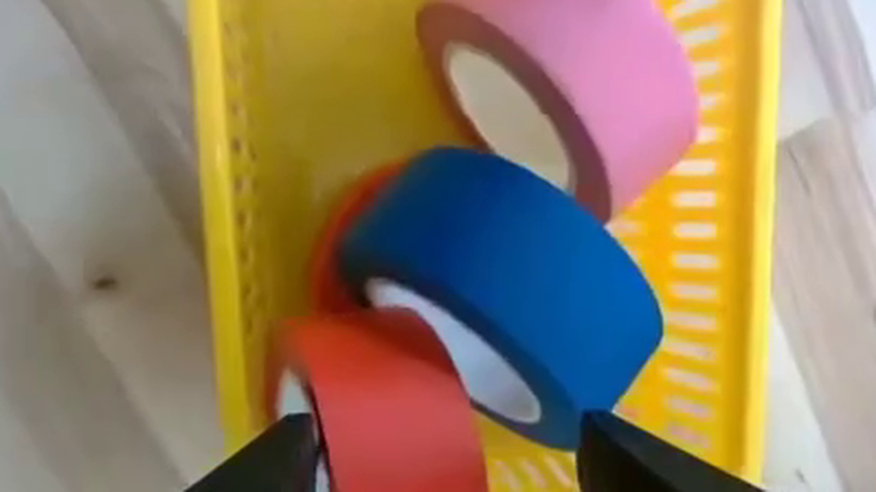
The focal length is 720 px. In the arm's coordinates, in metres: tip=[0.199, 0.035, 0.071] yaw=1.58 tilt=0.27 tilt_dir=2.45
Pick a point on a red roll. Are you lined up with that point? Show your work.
Red roll: pixel (389, 490)
Going straight down, the gripper lands at: (465, 452)
Offset right in the image: about -0.012 m
Offset up in the image: about -0.005 m
Image right, in the arm's axes = (cos(yaw), sin(yaw)) = (cos(1.58), sin(1.58)) = (-0.009, 1.000)
Image up, in the arm's axes = (-sin(yaw), cos(yaw)) = (-1.000, -0.009)
Move = offset right * image right + offset up * image up = -0.012 * (-0.009, 1.000) + (-0.005) * (-1.000, -0.009) = (0.005, -0.012) m
Goal = tip + move = (0.199, 0.035) + (0.005, -0.012) = (0.204, 0.023) m
Distance to move = sqrt(0.005^2 + (-0.012)^2) = 0.013 m
Lined up (within 0.02 m)? 0.013 < 0.02, so yes
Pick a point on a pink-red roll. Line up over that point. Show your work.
Pink-red roll: pixel (576, 58)
Going straight down, the gripper lands at: (465, 452)
Offset right in the image: about 0.023 m
Offset up in the image: about 0.062 m
Image right, in the arm's axes = (cos(yaw), sin(yaw)) = (cos(1.58), sin(1.58)) = (-0.009, 1.000)
Image up, in the arm's axes = (-sin(yaw), cos(yaw)) = (-1.000, -0.009)
Move = offset right * image right + offset up * image up = 0.023 * (-0.009, 1.000) + 0.062 * (-1.000, -0.009) = (-0.062, 0.022) m
Goal = tip + move = (0.199, 0.035) + (-0.062, 0.022) = (0.137, 0.057) m
Distance to move = sqrt((-0.062)^2 + 0.022^2) = 0.066 m
Lined up before moving (within 0.02 m)? 0.066 >= 0.02, so no
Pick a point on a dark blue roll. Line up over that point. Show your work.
Dark blue roll: pixel (521, 269)
Going straight down, the gripper lands at: (465, 452)
Offset right in the image: about 0.009 m
Offset up in the image: about 0.028 m
Image right, in the arm's axes = (cos(yaw), sin(yaw)) = (cos(1.58), sin(1.58)) = (-0.009, 1.000)
Image up, in the arm's axes = (-sin(yaw), cos(yaw)) = (-1.000, -0.009)
Move = offset right * image right + offset up * image up = 0.009 * (-0.009, 1.000) + 0.028 * (-1.000, -0.009) = (-0.028, 0.009) m
Goal = tip + move = (0.199, 0.035) + (-0.028, 0.009) = (0.171, 0.044) m
Distance to move = sqrt((-0.028)^2 + 0.009^2) = 0.029 m
Lined up before moving (within 0.02 m)? 0.029 >= 0.02, so no
